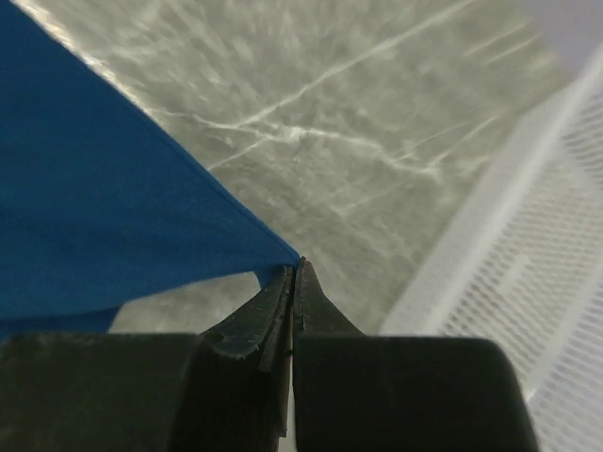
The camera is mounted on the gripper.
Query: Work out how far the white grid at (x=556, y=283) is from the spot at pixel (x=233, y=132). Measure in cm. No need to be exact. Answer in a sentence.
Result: The distance of the white grid at (x=556, y=283) from the spot at pixel (x=233, y=132) is about 38 cm.
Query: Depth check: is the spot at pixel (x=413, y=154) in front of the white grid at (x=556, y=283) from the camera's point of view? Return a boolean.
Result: true
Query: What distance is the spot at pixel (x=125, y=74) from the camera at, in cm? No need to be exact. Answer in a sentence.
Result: The camera depth at the spot at pixel (x=125, y=74) is 27 cm.
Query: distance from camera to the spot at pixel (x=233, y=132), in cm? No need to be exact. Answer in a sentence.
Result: Along the camera's viewing axis, the spot at pixel (x=233, y=132) is 30 cm out.
